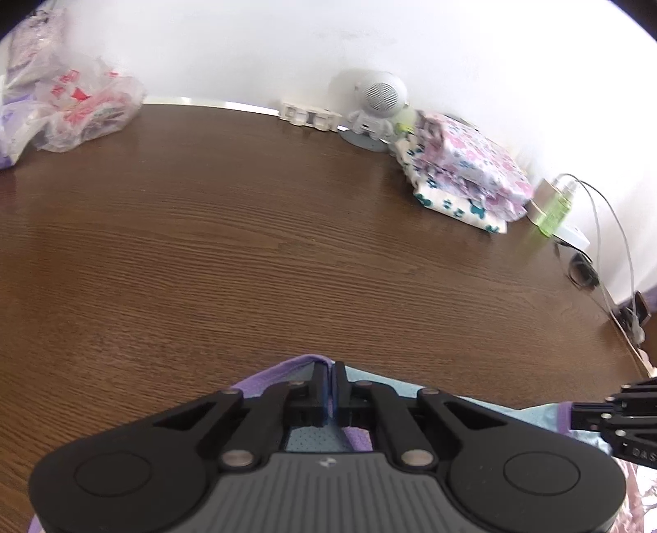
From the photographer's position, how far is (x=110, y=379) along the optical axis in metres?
0.132

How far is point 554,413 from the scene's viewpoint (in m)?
0.179

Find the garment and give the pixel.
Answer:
(324,434)

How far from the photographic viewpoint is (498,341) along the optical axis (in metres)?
0.239

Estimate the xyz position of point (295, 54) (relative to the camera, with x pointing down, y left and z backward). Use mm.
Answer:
(-397, 54, -380)

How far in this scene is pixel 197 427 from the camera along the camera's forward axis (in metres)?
0.070

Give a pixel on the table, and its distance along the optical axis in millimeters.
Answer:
(287, 254), 232 millimeters

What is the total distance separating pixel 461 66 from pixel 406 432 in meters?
0.575

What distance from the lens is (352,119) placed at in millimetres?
437

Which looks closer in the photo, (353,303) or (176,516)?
(176,516)

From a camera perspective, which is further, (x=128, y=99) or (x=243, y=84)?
(x=243, y=84)

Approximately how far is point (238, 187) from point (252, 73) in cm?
30.1

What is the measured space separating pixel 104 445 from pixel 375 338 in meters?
0.174

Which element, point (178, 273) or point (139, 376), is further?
point (178, 273)

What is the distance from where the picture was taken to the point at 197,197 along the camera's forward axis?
25.0 centimetres

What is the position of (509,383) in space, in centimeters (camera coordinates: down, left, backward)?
(7.1, -14.8, -21.1)

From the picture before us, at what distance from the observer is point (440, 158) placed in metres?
0.299

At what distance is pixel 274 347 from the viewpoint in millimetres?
178

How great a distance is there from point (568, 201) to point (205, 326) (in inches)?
24.46
